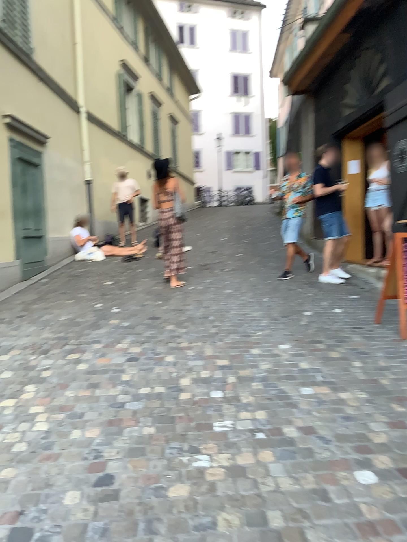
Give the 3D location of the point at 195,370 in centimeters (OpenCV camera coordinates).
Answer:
(-6, 77, 330)

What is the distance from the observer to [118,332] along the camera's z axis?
13.6ft

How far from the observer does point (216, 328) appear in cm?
428

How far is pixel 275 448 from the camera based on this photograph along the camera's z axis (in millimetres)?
2320

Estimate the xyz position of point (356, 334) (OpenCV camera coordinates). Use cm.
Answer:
(137, 62, 402)

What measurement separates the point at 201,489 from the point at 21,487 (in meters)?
0.82

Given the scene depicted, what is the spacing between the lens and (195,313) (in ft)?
15.6

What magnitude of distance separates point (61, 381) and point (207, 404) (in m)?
1.06

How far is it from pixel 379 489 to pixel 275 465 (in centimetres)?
47

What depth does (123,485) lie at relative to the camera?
2.07m

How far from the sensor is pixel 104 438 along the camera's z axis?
2434mm

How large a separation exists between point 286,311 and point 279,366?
1513 millimetres

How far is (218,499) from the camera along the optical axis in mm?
1966

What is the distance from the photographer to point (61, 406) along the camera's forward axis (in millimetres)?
2766

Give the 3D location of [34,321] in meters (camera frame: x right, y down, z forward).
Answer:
(-1.66, 0.56, 4.45)

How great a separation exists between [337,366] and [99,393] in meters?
1.70

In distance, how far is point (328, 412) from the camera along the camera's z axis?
8.71ft

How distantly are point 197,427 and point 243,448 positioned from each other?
1.04 feet
